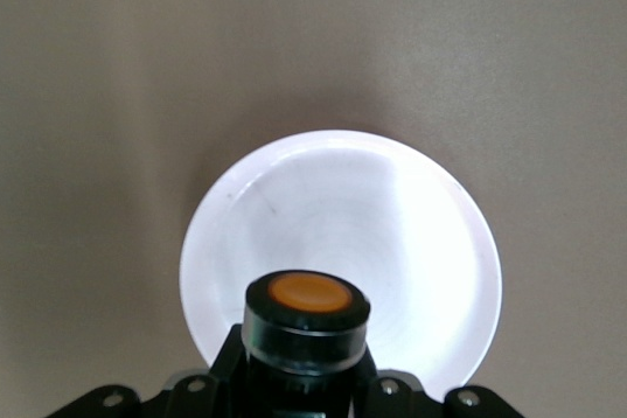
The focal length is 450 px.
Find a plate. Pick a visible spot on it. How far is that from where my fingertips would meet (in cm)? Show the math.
Where the fingertips would meet: pixel (301, 353), depth ~ 16.4 cm
Plate: pixel (353, 204), depth ~ 26.5 cm
Forward = object depth - fingertip depth = 26.5 - 16.4 = 10.1 cm
Right of the fingertips ~ 2.4 cm
Down from the fingertips ~ -5.0 cm
Distance = sqrt(forward**2 + right**2 + down**2) = sqrt(10.1**2 + 2.4**2 + (-5.0)**2) = 11.5 cm
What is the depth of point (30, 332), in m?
0.306
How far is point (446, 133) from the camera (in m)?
0.259
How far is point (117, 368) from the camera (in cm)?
30.5
